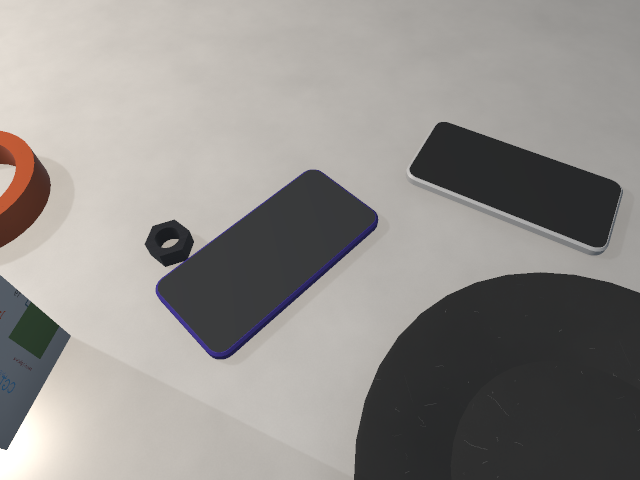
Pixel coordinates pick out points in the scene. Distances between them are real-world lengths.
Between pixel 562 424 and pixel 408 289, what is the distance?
4.34 inches

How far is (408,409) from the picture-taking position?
0.25m

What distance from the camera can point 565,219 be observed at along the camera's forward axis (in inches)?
12.57

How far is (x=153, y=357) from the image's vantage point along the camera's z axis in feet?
0.91

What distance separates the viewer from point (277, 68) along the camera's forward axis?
0.43 meters

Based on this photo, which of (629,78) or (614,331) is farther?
(629,78)

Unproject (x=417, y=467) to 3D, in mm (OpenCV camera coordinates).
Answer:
(48, 113, 234)

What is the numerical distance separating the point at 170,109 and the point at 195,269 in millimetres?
168

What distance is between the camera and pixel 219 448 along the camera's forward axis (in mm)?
250

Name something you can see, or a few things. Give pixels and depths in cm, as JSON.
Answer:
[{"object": "nut", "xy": [168, 234], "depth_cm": 32.0}]

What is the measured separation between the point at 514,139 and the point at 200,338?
0.917 feet

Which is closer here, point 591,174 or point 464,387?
point 464,387

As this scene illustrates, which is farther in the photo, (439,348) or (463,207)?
(463,207)

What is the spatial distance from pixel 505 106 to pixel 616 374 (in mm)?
228

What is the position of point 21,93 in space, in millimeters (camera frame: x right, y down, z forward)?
(-261, -128, 413)

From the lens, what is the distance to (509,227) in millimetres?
326

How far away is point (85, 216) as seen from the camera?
13.27 inches

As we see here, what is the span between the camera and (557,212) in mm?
323
